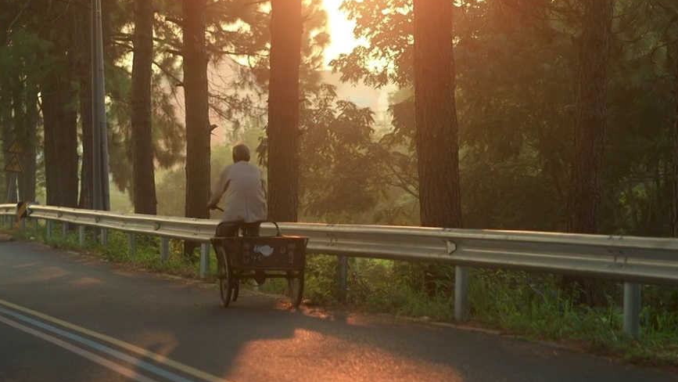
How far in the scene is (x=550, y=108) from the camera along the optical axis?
38855 millimetres

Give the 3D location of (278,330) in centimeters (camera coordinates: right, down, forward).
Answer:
(-58, 134, 1239)

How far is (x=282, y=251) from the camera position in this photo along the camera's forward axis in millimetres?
14919

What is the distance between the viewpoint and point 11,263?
2391 cm

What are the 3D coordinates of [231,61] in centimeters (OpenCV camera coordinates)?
(-352, -425, 4247)

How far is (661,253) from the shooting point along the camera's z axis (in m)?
10.9

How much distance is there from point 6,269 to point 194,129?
498 centimetres

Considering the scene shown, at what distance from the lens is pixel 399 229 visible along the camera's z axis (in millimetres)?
14766

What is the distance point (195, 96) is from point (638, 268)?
49.4 ft

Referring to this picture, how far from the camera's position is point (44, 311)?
46.7 ft

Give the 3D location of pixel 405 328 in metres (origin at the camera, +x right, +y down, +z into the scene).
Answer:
(0.66, 1.36, 12.82)

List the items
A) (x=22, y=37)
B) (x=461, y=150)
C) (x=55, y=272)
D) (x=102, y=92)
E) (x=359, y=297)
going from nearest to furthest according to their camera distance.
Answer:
(x=359, y=297) → (x=55, y=272) → (x=102, y=92) → (x=22, y=37) → (x=461, y=150)

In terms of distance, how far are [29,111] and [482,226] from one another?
49.4ft

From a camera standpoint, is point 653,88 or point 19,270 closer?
point 19,270

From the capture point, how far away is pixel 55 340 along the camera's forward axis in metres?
11.4

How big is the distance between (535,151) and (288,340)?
105 feet

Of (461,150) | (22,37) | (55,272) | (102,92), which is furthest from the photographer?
(461,150)

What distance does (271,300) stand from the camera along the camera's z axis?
53.2ft

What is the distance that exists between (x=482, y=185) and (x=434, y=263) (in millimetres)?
26682

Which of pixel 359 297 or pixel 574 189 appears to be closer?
pixel 359 297

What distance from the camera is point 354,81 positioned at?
49593 millimetres

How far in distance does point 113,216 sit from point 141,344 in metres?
15.2

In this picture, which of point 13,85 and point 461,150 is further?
point 461,150
